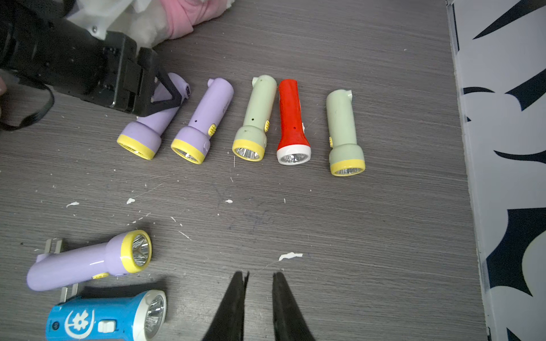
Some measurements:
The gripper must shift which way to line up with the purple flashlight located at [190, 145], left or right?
Looks like left.
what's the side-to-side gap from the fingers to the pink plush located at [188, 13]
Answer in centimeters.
Just about 10.8 cm left.
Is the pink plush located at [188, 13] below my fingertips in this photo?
No.
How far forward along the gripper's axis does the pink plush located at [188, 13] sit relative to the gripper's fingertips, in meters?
It's 0.273 m.
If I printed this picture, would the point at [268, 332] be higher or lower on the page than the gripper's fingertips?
In the picture, the point at [268, 332] appears lower than the gripper's fingertips.
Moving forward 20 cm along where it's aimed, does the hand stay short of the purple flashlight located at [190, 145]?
no
